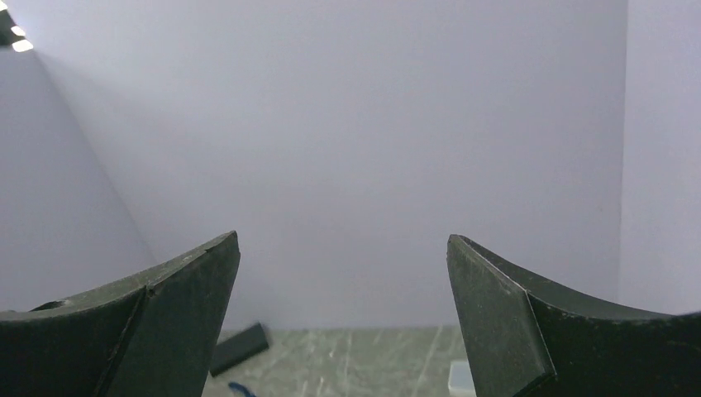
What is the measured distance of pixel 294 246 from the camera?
913 mm

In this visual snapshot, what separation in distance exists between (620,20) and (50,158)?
117.9 centimetres

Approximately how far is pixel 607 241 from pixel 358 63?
60.6 centimetres

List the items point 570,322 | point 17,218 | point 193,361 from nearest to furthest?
point 570,322
point 193,361
point 17,218

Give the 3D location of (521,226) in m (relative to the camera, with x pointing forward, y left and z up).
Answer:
(0.744, -0.342, -0.061)

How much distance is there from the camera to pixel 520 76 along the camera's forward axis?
0.62 metres

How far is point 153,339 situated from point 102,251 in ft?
3.39

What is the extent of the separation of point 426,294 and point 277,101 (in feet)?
1.86

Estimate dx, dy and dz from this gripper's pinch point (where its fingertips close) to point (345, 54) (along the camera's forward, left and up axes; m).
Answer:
(0.530, 0.015, 0.289)

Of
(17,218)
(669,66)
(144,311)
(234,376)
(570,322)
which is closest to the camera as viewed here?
(570,322)

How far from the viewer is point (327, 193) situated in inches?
32.41

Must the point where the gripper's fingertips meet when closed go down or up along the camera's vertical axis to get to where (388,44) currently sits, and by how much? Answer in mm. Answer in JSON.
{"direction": "up", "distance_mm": 298}

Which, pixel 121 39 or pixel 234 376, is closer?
pixel 121 39

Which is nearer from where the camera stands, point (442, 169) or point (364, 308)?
point (442, 169)

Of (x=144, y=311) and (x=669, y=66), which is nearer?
(x=144, y=311)

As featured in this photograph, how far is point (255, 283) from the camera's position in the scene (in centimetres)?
100.3

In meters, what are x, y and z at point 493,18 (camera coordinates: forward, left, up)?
(0.597, -0.230, 0.299)

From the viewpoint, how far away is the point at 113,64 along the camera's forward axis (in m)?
0.81

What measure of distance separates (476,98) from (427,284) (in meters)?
0.45

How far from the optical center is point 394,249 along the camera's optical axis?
2.768 ft

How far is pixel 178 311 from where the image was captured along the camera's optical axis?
100mm

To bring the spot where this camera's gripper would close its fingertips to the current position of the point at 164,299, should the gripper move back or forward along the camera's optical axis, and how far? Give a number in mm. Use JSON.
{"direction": "back", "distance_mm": 57}

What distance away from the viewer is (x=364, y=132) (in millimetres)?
740

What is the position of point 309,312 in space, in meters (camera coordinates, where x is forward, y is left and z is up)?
(0.995, 0.132, -0.320)

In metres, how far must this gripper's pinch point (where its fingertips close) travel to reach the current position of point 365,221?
0.68

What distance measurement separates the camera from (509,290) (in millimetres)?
88
